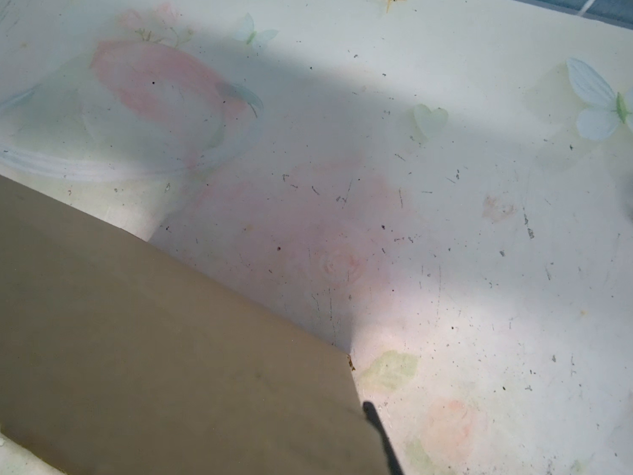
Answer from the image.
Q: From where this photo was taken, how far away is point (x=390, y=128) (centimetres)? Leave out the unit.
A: 28.1
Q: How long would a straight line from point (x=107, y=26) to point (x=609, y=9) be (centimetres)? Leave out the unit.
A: 54.0
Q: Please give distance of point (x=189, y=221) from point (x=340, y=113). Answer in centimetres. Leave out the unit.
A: 17.3
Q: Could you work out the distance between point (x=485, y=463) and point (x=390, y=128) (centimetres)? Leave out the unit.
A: 28.3
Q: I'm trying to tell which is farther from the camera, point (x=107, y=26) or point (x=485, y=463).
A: point (x=107, y=26)
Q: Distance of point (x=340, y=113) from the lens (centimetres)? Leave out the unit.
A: 28.8
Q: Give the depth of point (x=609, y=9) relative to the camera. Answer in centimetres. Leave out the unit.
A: 30.6
